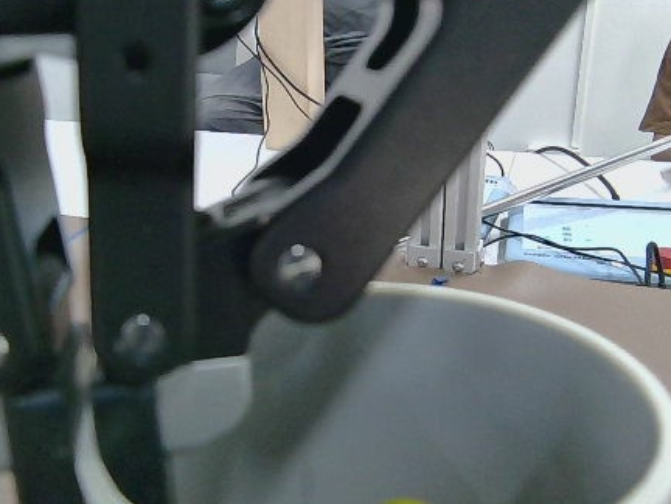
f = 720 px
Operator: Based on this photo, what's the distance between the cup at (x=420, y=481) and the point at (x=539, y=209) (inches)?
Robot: 35.7
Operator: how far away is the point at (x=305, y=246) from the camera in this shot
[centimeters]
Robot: 9.5
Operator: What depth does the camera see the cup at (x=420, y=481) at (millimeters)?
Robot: 149
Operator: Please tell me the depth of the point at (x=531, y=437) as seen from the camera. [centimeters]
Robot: 13.6
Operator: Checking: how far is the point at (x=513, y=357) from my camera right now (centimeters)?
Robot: 13.8
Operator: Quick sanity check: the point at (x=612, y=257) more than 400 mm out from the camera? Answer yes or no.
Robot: yes
